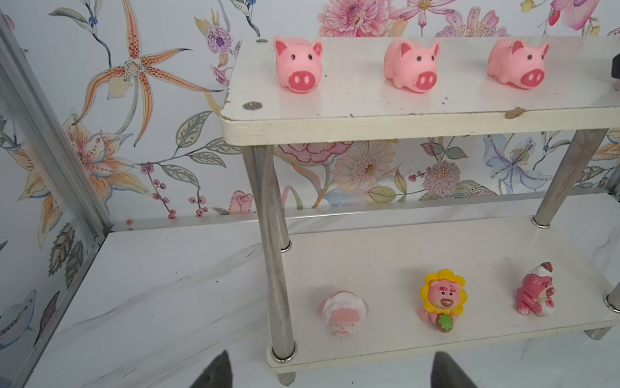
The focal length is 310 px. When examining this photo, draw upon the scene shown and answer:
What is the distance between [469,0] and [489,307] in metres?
0.45

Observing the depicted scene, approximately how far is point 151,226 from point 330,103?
584 mm

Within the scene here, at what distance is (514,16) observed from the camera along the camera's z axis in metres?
0.50

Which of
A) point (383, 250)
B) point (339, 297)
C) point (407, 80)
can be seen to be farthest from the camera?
point (383, 250)

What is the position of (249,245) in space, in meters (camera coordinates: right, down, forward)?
(-0.110, 0.090, 0.584)

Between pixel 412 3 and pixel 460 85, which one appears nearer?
pixel 460 85

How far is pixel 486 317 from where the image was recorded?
1.267 ft

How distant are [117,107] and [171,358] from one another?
381 millimetres

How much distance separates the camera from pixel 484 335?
368 millimetres

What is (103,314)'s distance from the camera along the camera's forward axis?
0.48m

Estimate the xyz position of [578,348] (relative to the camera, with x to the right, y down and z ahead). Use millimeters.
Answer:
(392, 210, 414)

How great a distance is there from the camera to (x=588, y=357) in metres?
0.40

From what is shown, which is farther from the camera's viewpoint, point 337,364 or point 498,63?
point 337,364

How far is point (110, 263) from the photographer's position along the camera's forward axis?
1.835 feet

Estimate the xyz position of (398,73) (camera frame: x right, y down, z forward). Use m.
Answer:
(0.063, -0.079, 0.211)

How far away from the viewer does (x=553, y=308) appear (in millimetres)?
379

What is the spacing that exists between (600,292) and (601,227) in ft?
0.92

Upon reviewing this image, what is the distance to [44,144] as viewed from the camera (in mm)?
528

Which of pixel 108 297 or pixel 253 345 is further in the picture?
pixel 108 297

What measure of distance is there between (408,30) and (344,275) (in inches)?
15.31

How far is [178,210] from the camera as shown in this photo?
664 mm

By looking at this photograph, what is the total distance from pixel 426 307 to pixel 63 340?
0.50 meters

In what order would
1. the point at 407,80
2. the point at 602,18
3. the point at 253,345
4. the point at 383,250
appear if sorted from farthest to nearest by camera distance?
1. the point at 602,18
2. the point at 383,250
3. the point at 253,345
4. the point at 407,80
